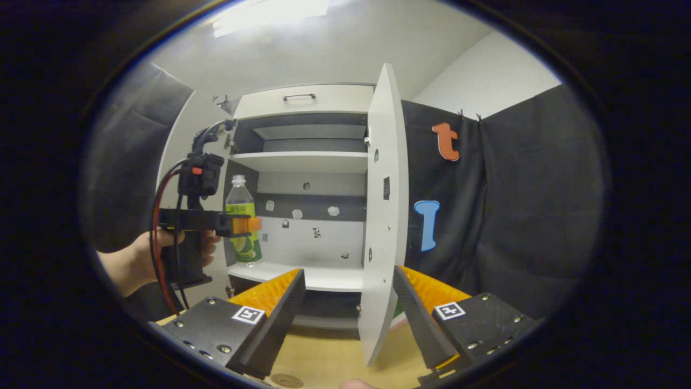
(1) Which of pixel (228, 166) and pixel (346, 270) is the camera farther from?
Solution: pixel (346, 270)
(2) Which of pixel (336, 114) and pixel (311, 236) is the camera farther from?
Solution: pixel (311, 236)
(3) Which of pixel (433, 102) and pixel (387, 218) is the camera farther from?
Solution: pixel (433, 102)
